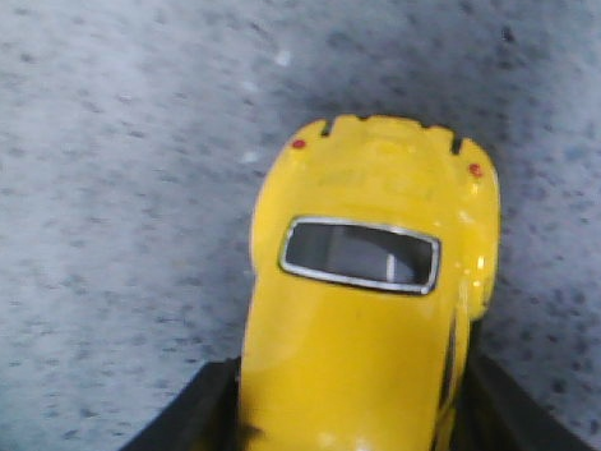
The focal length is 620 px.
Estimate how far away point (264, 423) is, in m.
0.11
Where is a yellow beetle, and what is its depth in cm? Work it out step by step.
Location: (375, 222)
Opposite edges: (244, 346), (464, 363)
Size in the image = sqrt((464 - 244)^2 + (363 - 346)^2) = 221 px
True size: about 3.9 cm
Distance from the camera = focal length * true size / size in the image = 620 * 3.9 / 221 = 10.9 cm
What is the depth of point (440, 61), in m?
0.13
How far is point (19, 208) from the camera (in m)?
0.18
